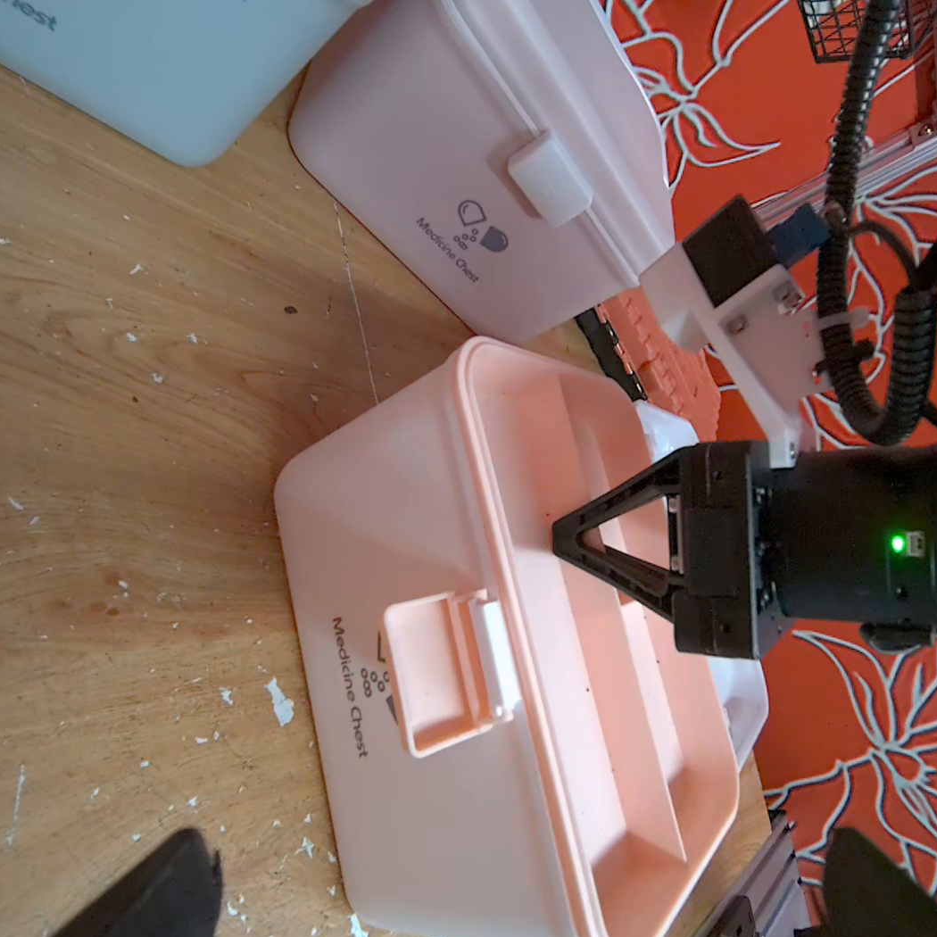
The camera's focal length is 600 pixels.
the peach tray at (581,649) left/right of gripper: right
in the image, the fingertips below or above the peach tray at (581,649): below
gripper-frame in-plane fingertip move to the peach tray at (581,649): right 2.8 centimetres / down 8.8 centimetres
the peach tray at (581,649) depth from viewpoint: 27.8 centimetres
